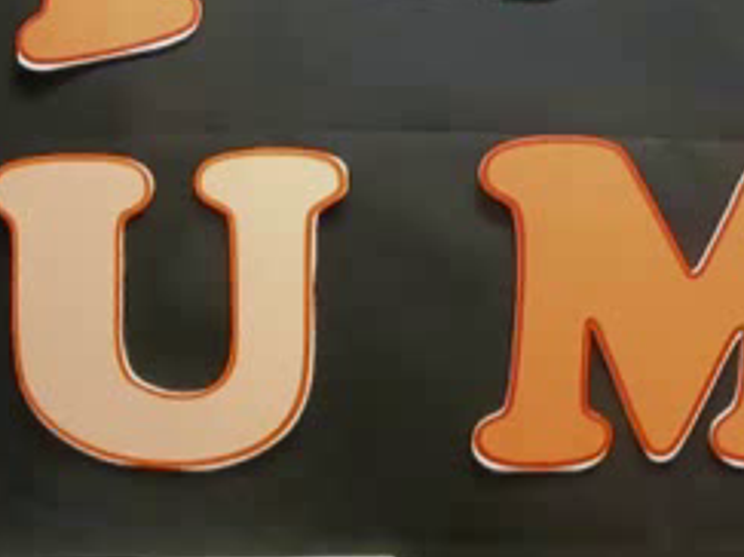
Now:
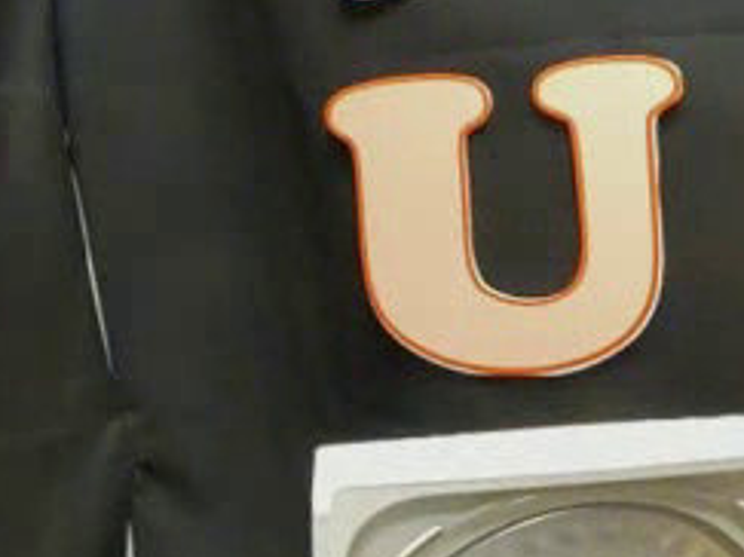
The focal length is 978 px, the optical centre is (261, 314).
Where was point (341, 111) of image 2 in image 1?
[3, 187]
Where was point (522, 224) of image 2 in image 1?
[174, 316]
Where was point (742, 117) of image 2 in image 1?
[409, 218]
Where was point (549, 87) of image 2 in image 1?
[212, 176]
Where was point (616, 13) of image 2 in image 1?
[292, 103]
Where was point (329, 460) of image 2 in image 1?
out of view
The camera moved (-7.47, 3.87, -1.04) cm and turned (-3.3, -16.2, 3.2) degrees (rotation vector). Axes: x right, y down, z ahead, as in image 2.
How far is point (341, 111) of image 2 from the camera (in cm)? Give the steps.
In image 1: (3, 187)
Lens distortion: too large to triangulate
Estimated depth ≈ 93.5 cm
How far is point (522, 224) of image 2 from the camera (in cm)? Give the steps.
In image 1: (174, 316)
Lens distortion: too large to triangulate
Estimated depth ≈ 86.8 cm
